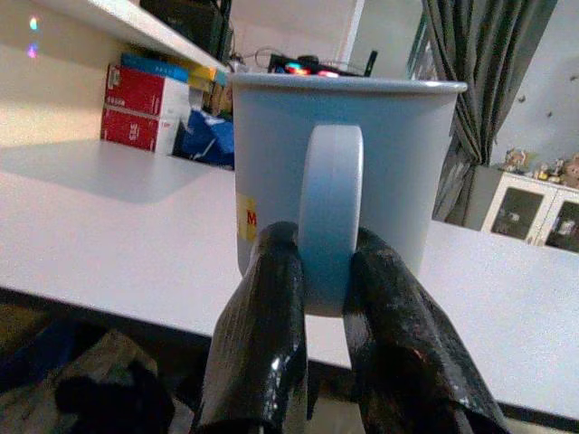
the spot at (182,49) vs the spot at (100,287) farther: the spot at (182,49)
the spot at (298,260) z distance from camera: 7.9 centimetres
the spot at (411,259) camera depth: 13.3 centimetres
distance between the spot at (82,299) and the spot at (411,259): 25.7 centimetres
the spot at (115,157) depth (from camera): 80.5 centimetres
